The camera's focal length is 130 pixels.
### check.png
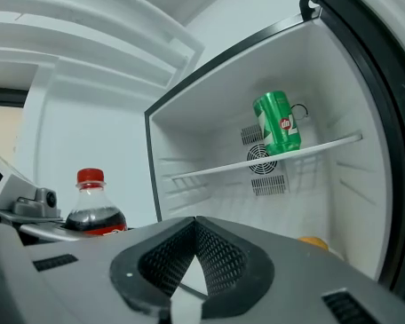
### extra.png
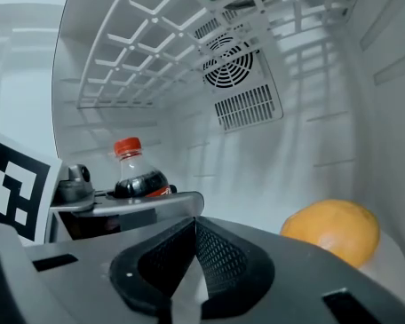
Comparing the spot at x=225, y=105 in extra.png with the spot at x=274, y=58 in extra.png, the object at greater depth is the spot at x=225, y=105 in extra.png.
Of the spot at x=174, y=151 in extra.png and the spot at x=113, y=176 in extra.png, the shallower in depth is the spot at x=113, y=176 in extra.png.
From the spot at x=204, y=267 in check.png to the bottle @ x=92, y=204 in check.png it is 10.7 cm.
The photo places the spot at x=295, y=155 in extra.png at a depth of 16.2 cm.
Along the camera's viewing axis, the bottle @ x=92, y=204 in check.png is 9.3 cm out.
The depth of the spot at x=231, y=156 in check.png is 40.2 cm.
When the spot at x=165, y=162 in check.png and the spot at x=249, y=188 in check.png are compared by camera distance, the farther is the spot at x=249, y=188 in check.png.
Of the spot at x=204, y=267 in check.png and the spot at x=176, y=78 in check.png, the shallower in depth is the spot at x=204, y=267 in check.png.
